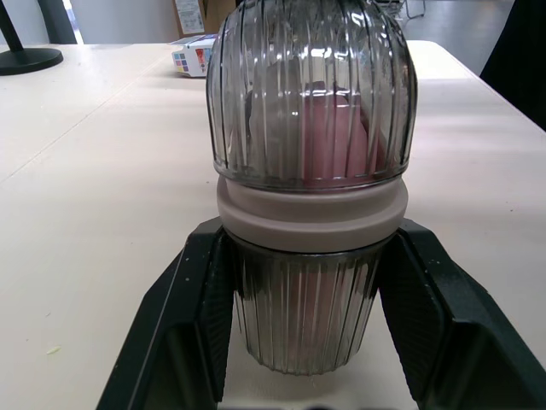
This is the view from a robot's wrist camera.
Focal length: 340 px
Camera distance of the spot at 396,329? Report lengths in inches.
3.1 in
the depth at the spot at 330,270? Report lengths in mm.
72 mm
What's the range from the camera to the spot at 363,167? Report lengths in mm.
64 mm
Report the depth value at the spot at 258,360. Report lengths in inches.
4.0 in
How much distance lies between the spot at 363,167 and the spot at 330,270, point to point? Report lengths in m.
0.023 m
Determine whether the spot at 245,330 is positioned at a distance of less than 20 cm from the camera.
yes
